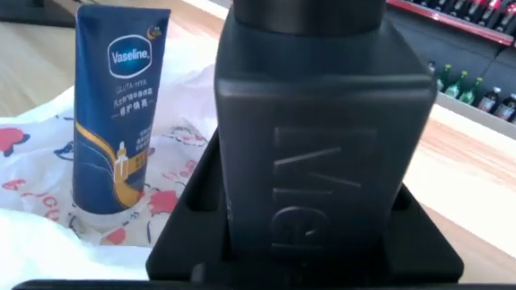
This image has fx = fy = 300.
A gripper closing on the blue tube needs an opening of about 62 millimeters.
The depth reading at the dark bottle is 51 millimeters.
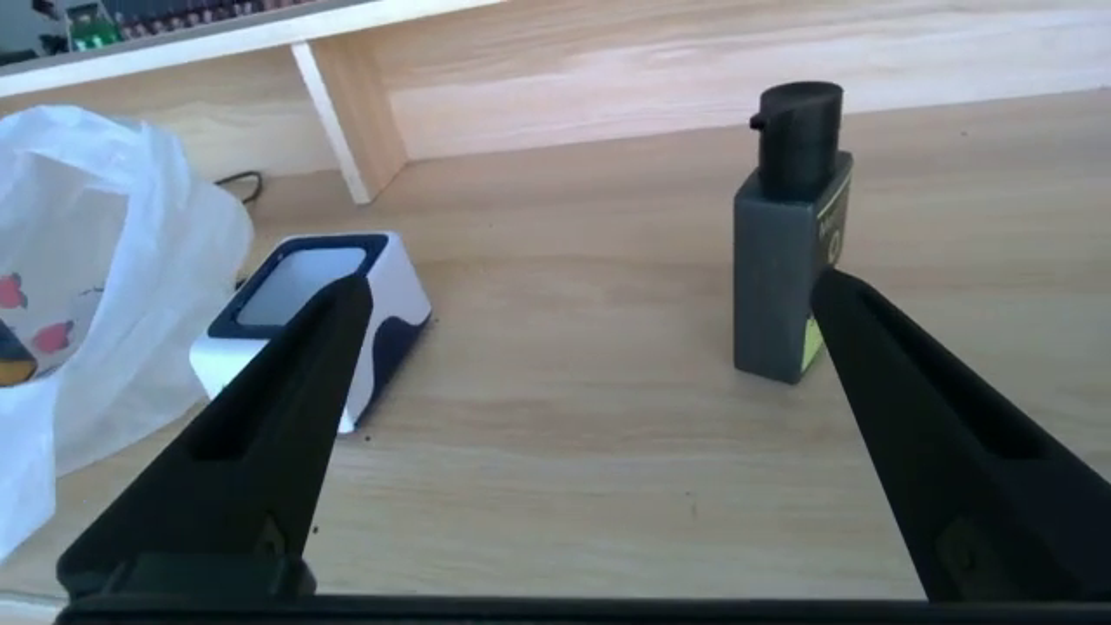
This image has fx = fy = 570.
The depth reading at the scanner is 99 millimeters.
